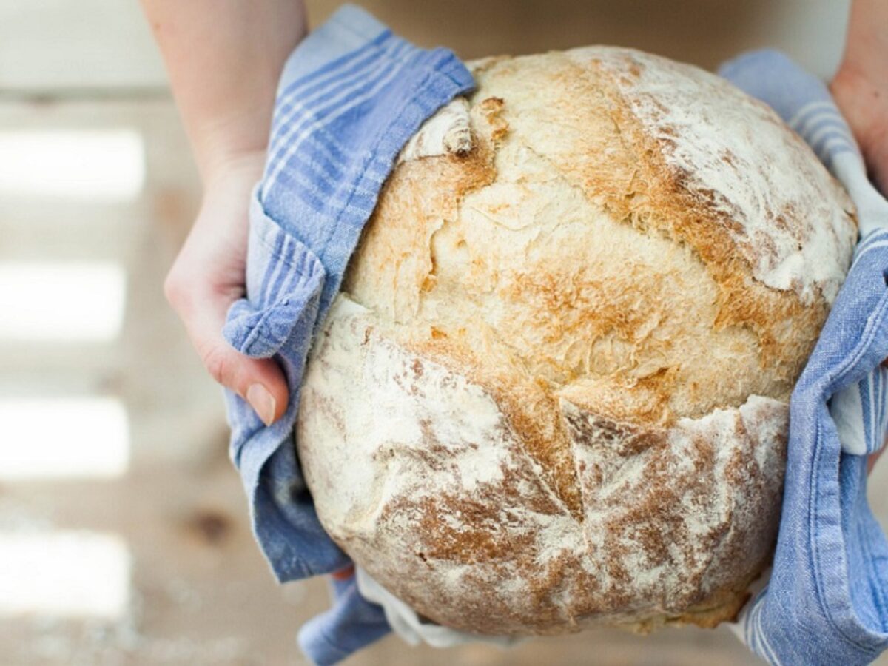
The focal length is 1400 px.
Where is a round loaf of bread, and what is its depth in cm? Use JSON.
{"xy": [574, 349], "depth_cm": 58.7}
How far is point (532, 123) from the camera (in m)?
0.61
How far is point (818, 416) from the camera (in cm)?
58.4
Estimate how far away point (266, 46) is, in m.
0.71
